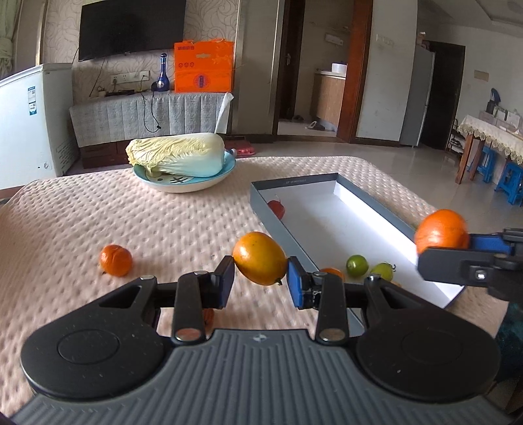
**How wide is the fruit at pixel (258,257) from the gripper's point of view?
A: 36 mm B: 20 mm**
A

